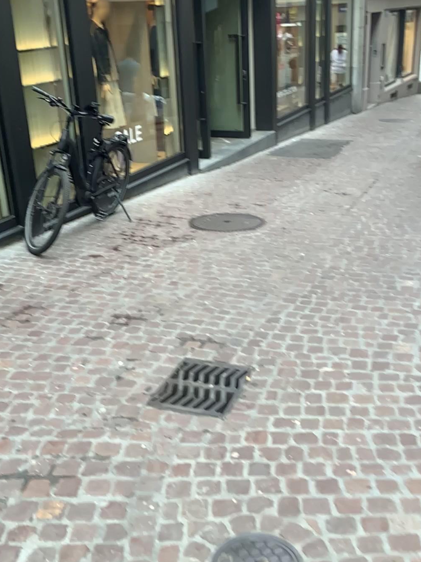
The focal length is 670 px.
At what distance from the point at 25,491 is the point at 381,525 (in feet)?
4.22

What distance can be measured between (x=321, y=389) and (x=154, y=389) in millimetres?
794

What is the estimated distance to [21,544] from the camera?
89.5 inches

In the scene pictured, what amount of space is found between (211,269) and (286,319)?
1005 millimetres

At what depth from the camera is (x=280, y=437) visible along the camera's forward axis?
111 inches

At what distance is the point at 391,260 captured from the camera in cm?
487

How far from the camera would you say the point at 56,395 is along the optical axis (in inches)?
126

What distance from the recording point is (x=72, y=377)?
11.1 ft

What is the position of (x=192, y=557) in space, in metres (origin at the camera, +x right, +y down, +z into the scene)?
(-0.06, 0.88, 2.19)

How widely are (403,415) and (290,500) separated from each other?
758 mm

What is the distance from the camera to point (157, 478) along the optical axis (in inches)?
102

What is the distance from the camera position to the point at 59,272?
15.9 ft

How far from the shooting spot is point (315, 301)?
166 inches

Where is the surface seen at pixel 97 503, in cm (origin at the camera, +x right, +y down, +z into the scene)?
(-41, 80, 246)

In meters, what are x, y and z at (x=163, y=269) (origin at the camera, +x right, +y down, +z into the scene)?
(-0.34, -0.08, 4.84)

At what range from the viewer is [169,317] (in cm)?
407
